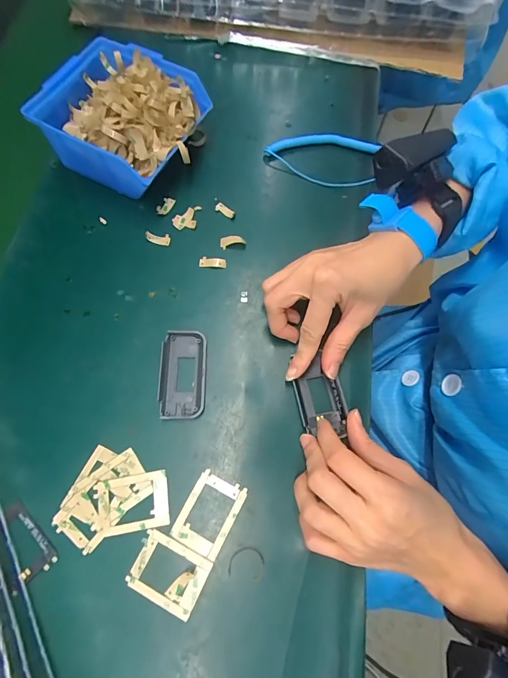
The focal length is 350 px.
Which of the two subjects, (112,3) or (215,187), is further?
(112,3)

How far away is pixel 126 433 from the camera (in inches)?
11.36

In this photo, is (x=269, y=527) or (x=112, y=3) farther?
(x=112, y=3)

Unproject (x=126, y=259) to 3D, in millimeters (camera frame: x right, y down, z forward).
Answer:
(-124, -77, 342)

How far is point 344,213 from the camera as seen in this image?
14.51 inches

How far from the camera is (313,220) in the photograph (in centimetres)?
36.5

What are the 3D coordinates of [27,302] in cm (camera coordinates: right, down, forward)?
(-20.9, -3.4, 32.5)

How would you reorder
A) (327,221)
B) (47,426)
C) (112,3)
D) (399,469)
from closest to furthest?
(399,469)
(47,426)
(327,221)
(112,3)

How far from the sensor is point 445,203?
0.949ft

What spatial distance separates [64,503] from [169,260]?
225mm

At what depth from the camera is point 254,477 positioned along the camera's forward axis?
281 mm

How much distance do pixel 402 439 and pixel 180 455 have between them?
0.807 feet

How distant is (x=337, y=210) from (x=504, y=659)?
36.5 cm

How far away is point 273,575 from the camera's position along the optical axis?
0.840 ft

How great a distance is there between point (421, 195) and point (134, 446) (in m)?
0.31

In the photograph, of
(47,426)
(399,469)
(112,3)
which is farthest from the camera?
(112,3)

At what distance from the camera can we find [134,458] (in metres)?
0.28

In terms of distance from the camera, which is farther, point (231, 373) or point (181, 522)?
point (231, 373)

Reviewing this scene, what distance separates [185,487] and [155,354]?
0.376 ft

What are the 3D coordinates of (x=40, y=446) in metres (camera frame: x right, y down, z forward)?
(-0.174, 0.088, 0.287)

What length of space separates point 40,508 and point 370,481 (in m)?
0.25

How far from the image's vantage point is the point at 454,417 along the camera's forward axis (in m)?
0.28

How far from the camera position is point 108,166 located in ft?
1.08
